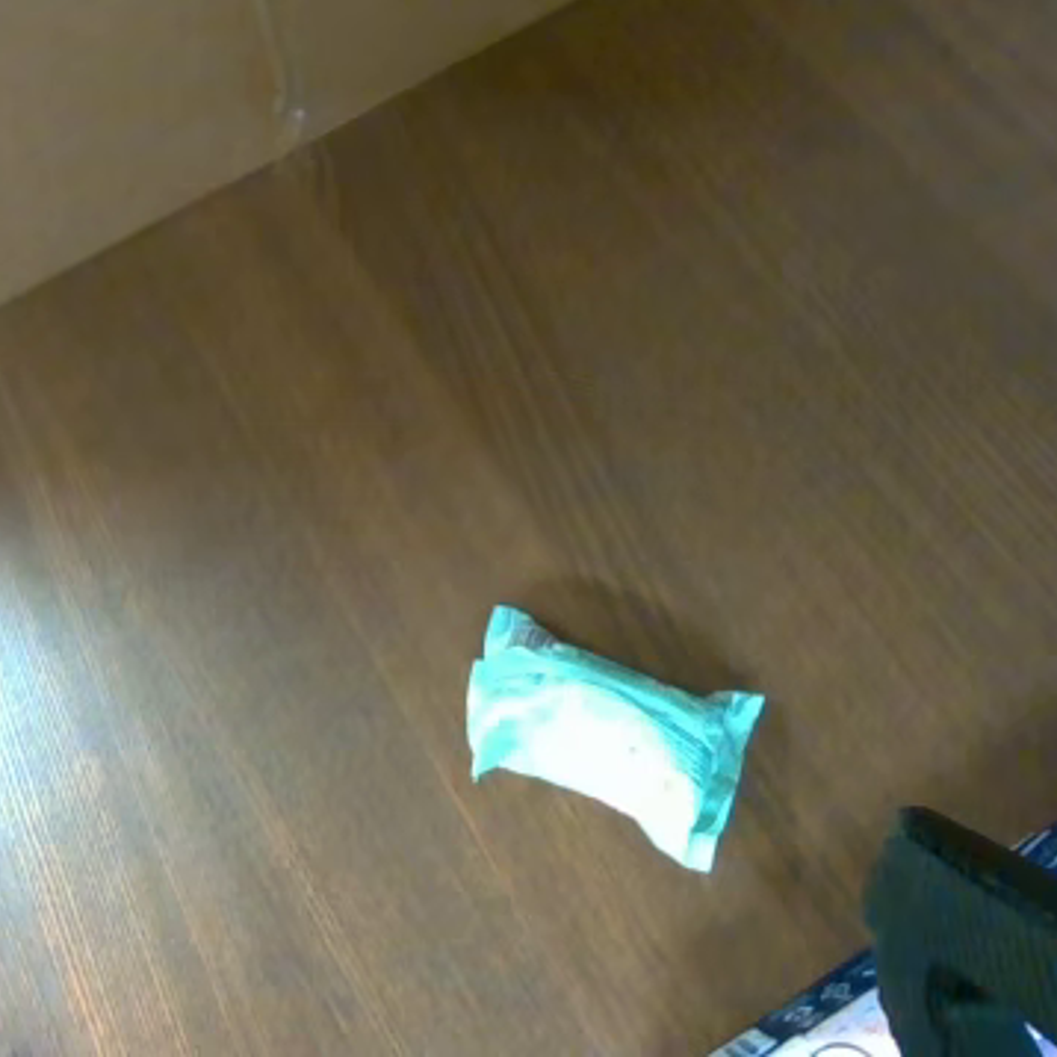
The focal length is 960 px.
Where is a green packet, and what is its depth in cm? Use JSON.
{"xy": [586, 727], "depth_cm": 38.8}
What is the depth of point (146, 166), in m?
0.509
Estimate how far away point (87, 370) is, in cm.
51.9
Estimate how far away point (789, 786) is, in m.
0.408
